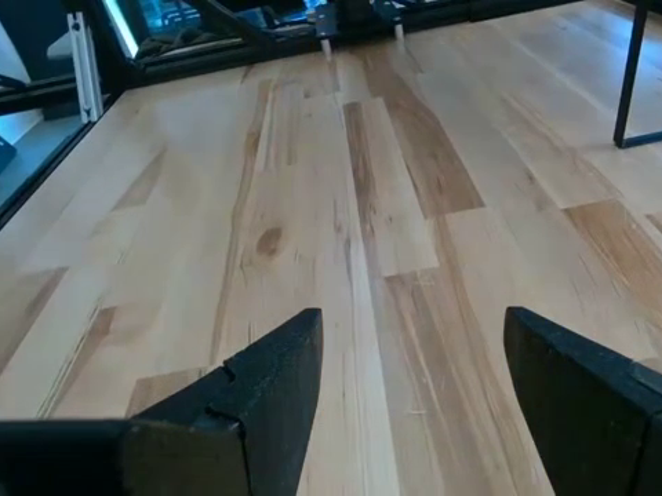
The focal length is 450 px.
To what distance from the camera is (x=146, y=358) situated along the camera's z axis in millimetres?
265

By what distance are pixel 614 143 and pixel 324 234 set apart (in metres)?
0.23

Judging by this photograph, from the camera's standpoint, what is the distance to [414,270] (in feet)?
0.89

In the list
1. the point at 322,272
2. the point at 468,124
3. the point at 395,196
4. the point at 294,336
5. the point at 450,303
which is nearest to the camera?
the point at 294,336

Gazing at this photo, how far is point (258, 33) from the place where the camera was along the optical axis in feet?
2.17

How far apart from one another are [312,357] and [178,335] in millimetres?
201

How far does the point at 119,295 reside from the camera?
316mm

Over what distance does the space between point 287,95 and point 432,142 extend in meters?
0.23

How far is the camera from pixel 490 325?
0.23 meters

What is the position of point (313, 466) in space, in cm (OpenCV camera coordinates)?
(-0.7, 9.4, 19.3)

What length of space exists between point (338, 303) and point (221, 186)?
7.65 inches

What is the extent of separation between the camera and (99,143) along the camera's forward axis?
54.6 centimetres

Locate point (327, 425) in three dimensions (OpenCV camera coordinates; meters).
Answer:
(-0.001, 0.081, 0.206)

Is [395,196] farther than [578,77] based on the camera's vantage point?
No

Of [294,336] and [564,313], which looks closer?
[294,336]

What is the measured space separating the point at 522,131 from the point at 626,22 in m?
0.31

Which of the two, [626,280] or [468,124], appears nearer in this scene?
[626,280]

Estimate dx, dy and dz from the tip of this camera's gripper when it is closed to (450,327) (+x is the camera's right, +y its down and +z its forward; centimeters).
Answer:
(4.1, 2.3, 12.4)

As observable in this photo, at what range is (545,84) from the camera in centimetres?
43.0

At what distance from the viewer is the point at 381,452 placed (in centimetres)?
19.0

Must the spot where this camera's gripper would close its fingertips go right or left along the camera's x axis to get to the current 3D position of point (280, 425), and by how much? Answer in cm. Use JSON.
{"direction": "left", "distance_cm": 3.0}

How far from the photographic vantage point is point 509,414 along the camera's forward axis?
188mm

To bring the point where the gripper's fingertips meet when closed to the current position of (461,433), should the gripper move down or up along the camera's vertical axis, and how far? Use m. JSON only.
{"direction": "down", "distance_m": 0.061}

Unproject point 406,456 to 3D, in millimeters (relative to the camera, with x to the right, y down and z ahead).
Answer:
(32, 88, 186)

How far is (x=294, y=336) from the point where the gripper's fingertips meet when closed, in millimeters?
34

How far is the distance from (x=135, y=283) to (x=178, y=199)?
0.344 feet

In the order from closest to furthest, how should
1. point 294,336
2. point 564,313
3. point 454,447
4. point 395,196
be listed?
point 294,336 < point 454,447 < point 564,313 < point 395,196
